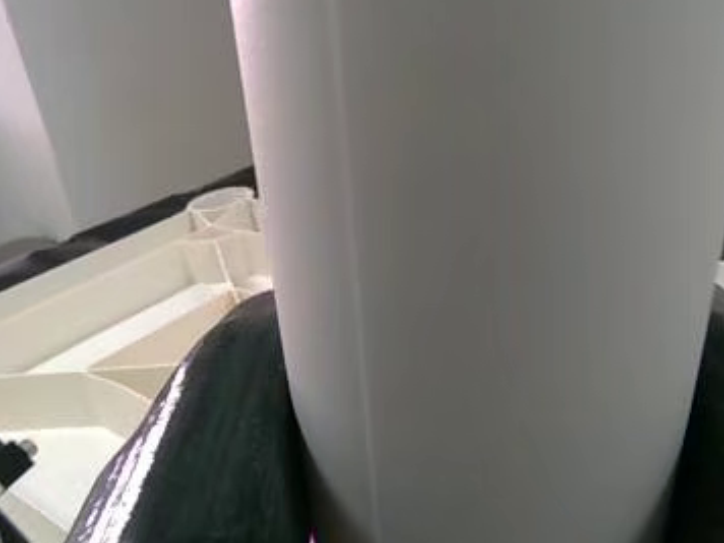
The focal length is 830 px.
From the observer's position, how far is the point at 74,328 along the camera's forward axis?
0.563 m

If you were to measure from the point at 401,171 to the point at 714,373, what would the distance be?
0.033m

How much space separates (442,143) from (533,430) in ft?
0.073

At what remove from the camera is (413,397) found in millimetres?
60

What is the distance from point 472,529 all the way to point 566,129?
32 mm

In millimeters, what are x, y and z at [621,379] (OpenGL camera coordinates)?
(19, -8, -60)

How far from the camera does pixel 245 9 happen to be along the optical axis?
59mm

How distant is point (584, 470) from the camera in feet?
0.205

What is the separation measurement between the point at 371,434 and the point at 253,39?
0.101 feet

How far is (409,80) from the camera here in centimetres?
5.3

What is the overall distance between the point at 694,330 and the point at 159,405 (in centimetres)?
4.2

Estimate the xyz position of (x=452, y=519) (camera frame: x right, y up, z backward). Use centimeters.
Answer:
(0.7, -1.9, -6.5)

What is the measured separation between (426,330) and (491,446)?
0.035ft

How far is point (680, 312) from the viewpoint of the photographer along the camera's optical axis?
0.196ft

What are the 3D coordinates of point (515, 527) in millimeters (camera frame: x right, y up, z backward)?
(12, -20, -64)

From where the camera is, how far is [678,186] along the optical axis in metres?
0.056

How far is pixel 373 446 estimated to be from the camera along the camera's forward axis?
64 mm

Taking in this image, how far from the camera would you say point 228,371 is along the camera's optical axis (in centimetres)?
6.8
